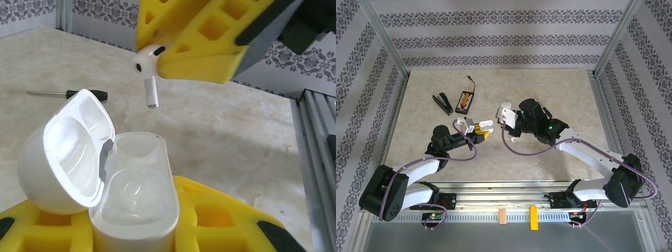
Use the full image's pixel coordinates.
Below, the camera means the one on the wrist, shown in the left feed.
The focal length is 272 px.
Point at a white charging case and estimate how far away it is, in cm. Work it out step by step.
Position in the image: (133, 199)
Opposite edges: (42, 126), (173, 230)
Size in the image = √((173 - 42)² + (230 - 126)²) = 167 px
True size ≈ 3.7 cm
Distance = focal length × true size / size in the image = 272 × 3.7 / 167 = 6.0 cm
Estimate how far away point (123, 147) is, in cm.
9.0
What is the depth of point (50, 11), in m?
0.839
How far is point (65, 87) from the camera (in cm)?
52.3
